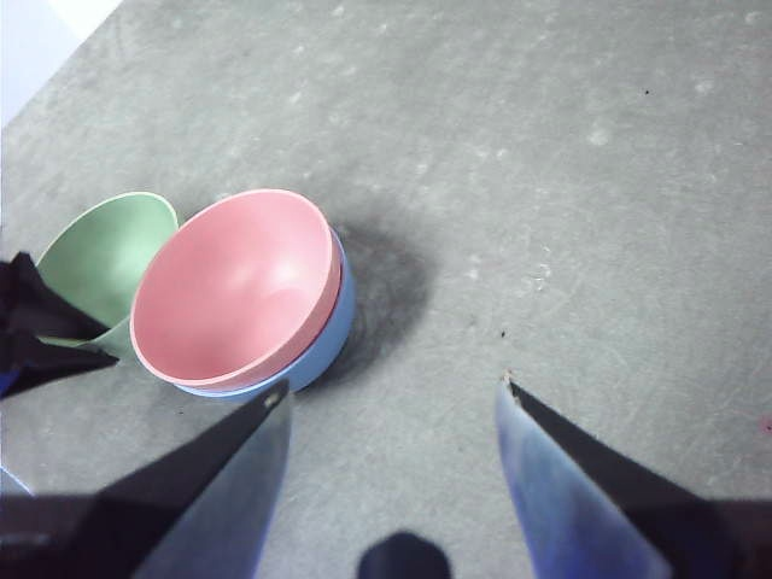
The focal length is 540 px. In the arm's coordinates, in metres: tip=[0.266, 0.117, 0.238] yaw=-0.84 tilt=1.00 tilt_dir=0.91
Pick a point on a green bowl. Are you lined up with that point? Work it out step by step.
Green bowl: at (94, 264)
Going straight down, the gripper lands at: (495, 550)
Offset right in the picture ≈ -0.330 m
Offset up in the picture ≈ 0.238 m
Picture right, in the arm's axes = (cos(yaw), sin(yaw)) = (cos(-0.84), sin(-0.84)) = (0.667, -0.745)
Picture up, in the arm's axes = (-sin(yaw), cos(yaw)) = (0.745, 0.667)
Move = offset right × picture right + offset up × picture up = -0.330 × (0.667, -0.745) + 0.238 × (0.745, 0.667) = (-0.043, 0.405) m
New position = tip + move = (0.266, 0.117) + (-0.043, 0.405) = (0.223, 0.522) m
Length of the move = √((-0.043)² + 0.405²) = 0.407 m
Lined up (within 0.02 m)? 0.407 ≥ 0.02, so no
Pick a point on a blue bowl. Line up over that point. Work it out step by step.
Blue bowl: at (320, 355)
Going straight down, the gripper lands at: (495, 550)
Offset right in the picture ≈ -0.092 m
Offset up in the picture ≈ 0.104 m
Picture right, in the arm's axes = (cos(yaw), sin(yaw)) = (cos(-0.84), sin(-0.84)) = (0.667, -0.745)
Picture up, in the arm's axes = (-sin(yaw), cos(yaw)) = (0.745, 0.667)
Move = offset right × picture right + offset up × picture up = -0.092 × (0.667, -0.745) + 0.104 × (0.745, 0.667) = (0.016, 0.138) m
New position = tip + move = (0.266, 0.117) + (0.016, 0.138) = (0.282, 0.255) m
Length of the move = √(0.016² + 0.138²) = 0.139 m
Already lined up (within 0.02 m)? 0.139 ≥ 0.02, so no
